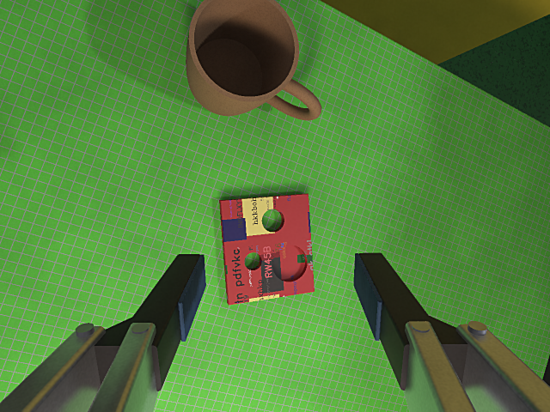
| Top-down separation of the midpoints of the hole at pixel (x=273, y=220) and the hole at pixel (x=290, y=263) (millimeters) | 43 |
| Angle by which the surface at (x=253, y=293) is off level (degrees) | 0 |
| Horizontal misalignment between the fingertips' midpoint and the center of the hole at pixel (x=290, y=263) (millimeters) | 74 |
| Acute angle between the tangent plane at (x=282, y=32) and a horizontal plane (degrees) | 89 |
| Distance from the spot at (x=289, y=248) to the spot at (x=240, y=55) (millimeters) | 176 |
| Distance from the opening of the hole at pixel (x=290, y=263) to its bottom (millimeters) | 6 |
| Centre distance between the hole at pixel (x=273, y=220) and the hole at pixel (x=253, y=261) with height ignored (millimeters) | 40 |
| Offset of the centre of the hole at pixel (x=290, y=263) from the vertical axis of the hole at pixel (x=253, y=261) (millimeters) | 35 |
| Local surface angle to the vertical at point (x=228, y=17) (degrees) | 3 |
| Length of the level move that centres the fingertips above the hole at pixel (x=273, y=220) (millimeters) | 51 |
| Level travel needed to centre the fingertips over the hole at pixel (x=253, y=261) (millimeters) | 44 |
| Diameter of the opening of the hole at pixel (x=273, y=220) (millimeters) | 21 |
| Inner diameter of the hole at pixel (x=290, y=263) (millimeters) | 34 |
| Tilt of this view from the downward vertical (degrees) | 17 |
